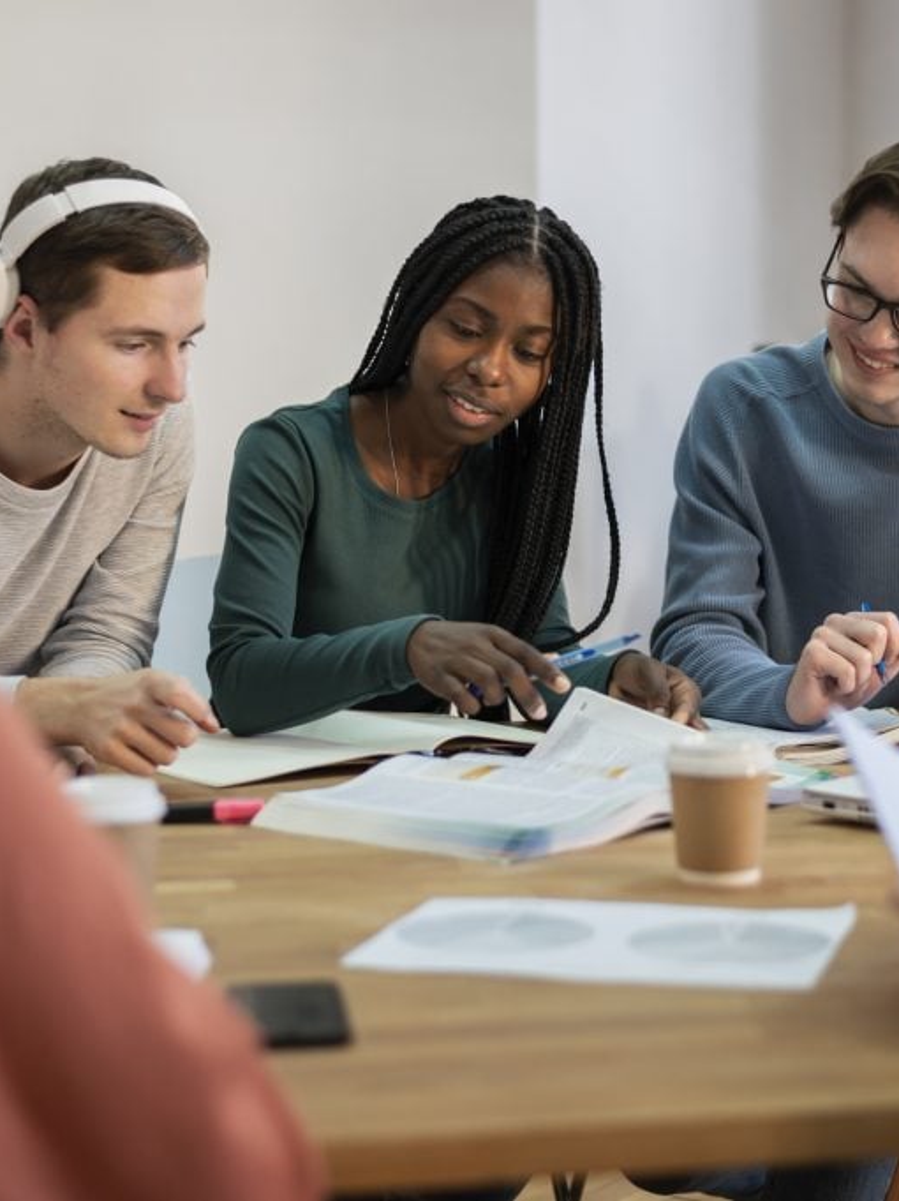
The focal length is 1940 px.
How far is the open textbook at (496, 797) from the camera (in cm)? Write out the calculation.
Endpoints: (253, 823), (690, 729)
Real size ~ 36.9 cm
Apparent size = sqrt((690 - 253)**2 + (823 - 729)**2) = 447 px
Distance = focal length * real size / apparent size = 1940 * 36.9 / 447 = 160.1 cm
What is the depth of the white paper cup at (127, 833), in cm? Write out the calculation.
Endpoints: (65, 785), (149, 911)
Real size ~ 9.1 cm
Apparent size = sqrt((149 - 65)**2 + (911 - 785)**2) = 151 px
Distance = focal length * real size / apparent size = 1940 * 9.1 / 151 = 116.9 cm
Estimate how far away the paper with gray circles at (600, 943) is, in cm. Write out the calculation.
Endpoints: (373, 933), (839, 950)
Real size ~ 29.2 cm
Apparent size = sqrt((839 - 373)**2 + (950 - 933)**2) = 466 px
Distance = focal length * real size / apparent size = 1940 * 29.2 / 466 = 121.6 cm
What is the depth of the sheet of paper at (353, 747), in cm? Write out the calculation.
Endpoints: (164, 776), (523, 726)
Real size ~ 35.9 cm
Apparent size = sqrt((523 - 164)**2 + (776 - 726)**2) = 362 px
Distance = focal length * real size / apparent size = 1940 * 35.9 / 362 = 192.4 cm
